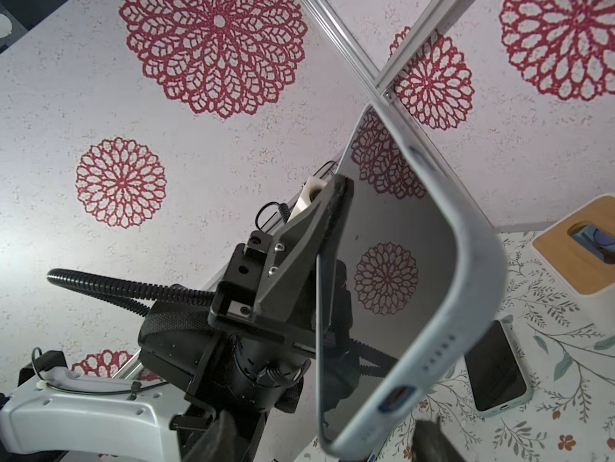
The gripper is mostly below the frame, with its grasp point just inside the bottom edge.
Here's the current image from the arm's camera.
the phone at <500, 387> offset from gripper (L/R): right 23 cm
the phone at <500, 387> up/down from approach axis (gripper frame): down 24 cm
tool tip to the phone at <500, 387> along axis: 25 cm
